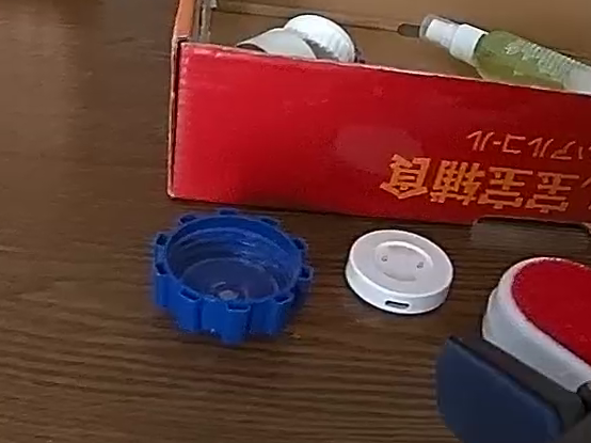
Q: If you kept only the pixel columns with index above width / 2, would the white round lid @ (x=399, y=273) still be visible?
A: yes
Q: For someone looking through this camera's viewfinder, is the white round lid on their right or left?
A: right
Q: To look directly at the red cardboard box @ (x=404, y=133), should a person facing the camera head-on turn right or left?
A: left
